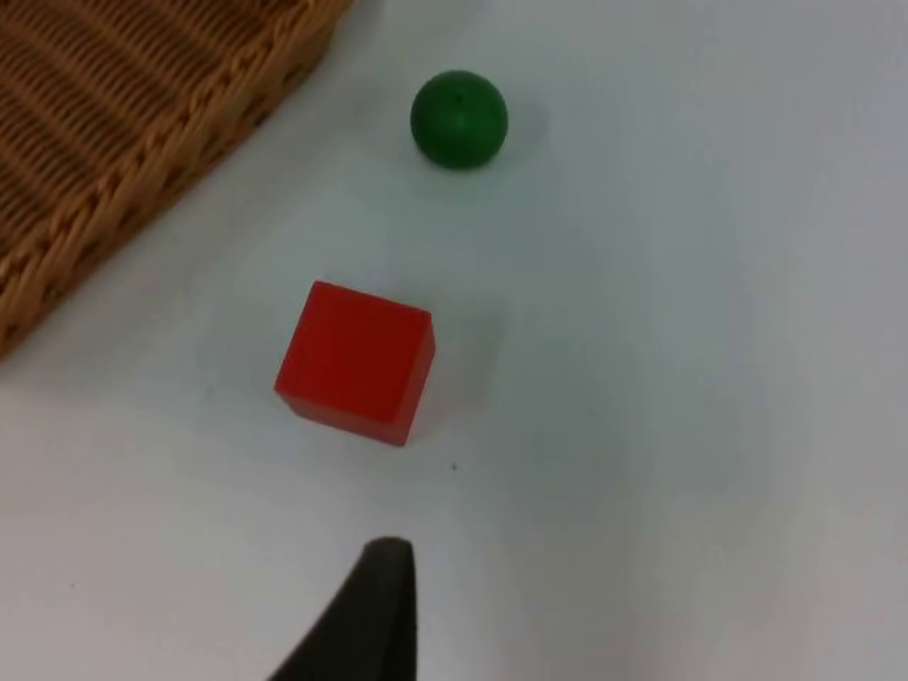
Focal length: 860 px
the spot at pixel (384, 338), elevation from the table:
0.048 metres
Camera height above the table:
0.368 metres
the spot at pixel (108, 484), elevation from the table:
0.000 metres
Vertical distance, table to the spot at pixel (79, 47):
0.018 metres
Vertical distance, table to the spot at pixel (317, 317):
0.048 metres
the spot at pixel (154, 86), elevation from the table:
0.017 metres
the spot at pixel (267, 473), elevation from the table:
0.000 metres
